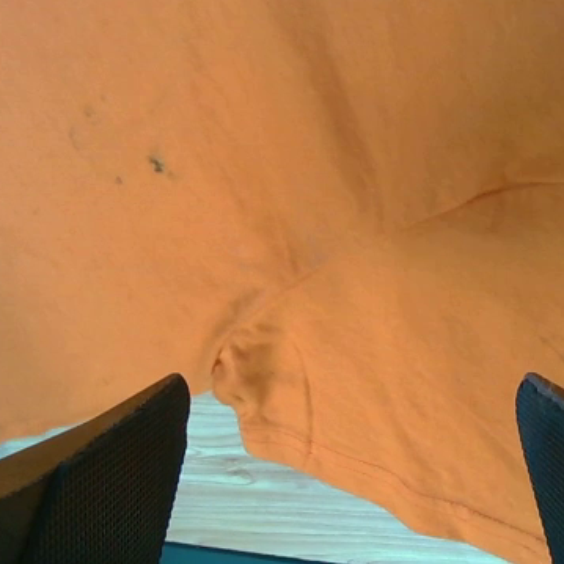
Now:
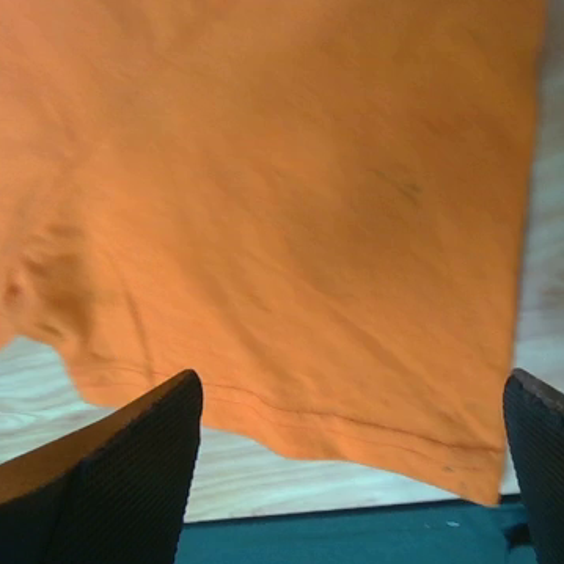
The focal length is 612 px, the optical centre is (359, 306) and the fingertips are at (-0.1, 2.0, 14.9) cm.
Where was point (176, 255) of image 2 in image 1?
[355, 361]
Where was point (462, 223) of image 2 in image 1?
out of view
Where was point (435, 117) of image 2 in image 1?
out of view
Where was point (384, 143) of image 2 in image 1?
[553, 322]
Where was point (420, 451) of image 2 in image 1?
[532, 548]
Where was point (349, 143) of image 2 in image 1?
[524, 316]
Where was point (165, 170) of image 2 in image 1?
[364, 303]
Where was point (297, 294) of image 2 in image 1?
[452, 410]
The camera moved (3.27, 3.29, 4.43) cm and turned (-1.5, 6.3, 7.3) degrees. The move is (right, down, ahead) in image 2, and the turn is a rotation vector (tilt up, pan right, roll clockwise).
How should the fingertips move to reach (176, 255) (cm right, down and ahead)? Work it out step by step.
Same point in image 1: (355, 361)
Lens distortion: small
With the camera's turn undone = (355, 361) rotated by (1.5, -6.3, -7.3) degrees = (294, 350)
Parallax in x = 294 - 176 = 118 px
Pixels from centre = 294 - 359 = -65 px
Depth = (focal length * move right - pixels from centre * move ahead) / parallax = (612 * 3.27 - (-65) * 4.43) / 118 = (2001.24 - (-287.95)) / 118 = 2289.19 / 118 = 19.4 cm
Right of the camera = (x - centre x) * depth / focal length = (176 - 359) * 19.4 / 612 = -5.8 cm
Down from the camera = (y - centre y) * depth / focal length = (255 - 306) * 19.4 / 612 = -1.6 cm
From the fingertips = (right, down, depth) - fingertips = (-5.8, -1.6, 19.4) - (-0.1, 2.0, 14.9) = (-5.7, -3.6, 4.5) cm
Would closing now pinch that exact spot? no
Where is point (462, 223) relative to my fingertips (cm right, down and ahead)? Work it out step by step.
Same point in image 1: out of view, so can't triangulate
Depth by eye ~ 15.5 cm
Right of the camera = (x - centre x) * depth / focal length = (462 - 359) * 15.5 / 612 = 2.6 cm
Down from the camera = (y - centre y) * depth / focal length = (223 - 306) * 15.5 / 612 = -2.1 cm
From the fingertips = (right, down, depth) - fingertips = (2.6, -2.1, 15.5) - (-0.1, 2.0, 14.9) = (2.7, -4.1, 0.6) cm
Would closing now pinch that exact spot? no
